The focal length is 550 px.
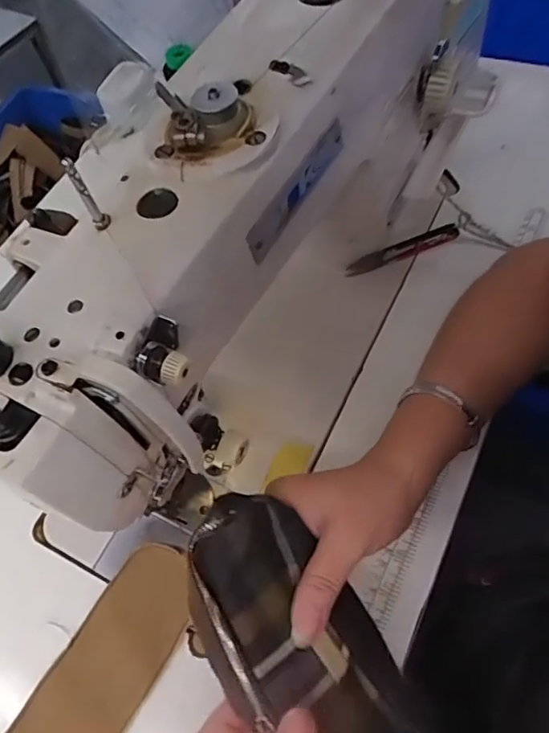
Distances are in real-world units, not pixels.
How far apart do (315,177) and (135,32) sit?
38.7 cm

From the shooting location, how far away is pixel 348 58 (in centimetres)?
33.8

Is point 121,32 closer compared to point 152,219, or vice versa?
point 152,219

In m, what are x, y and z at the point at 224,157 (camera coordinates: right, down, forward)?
(-0.027, -0.112, 0.295)

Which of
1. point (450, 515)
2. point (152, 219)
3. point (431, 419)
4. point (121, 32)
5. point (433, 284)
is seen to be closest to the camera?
point (152, 219)

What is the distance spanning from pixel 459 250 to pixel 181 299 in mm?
328

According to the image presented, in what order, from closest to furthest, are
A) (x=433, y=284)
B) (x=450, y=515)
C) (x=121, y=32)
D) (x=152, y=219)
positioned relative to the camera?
(x=152, y=219) < (x=450, y=515) < (x=433, y=284) < (x=121, y=32)

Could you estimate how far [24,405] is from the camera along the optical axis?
238mm

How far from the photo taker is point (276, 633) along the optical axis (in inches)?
10.99

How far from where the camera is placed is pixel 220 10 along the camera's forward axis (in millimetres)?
658

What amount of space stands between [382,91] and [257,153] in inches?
5.58

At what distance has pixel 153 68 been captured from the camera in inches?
23.72

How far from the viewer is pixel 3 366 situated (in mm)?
245

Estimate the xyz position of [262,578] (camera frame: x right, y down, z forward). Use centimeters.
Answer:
(-0.6, 11.1, 28.9)

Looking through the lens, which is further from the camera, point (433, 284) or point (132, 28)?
point (132, 28)

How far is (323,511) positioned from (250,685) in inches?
3.67

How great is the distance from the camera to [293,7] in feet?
1.194

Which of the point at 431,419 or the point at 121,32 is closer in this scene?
the point at 431,419

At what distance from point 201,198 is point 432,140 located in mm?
292

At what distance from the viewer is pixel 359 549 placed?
0.300 metres

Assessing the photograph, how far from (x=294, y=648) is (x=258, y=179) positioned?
24.6 centimetres

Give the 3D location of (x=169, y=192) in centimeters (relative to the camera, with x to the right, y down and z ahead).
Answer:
(-5.4, -9.0, 28.6)

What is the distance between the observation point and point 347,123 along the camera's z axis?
0.348 m
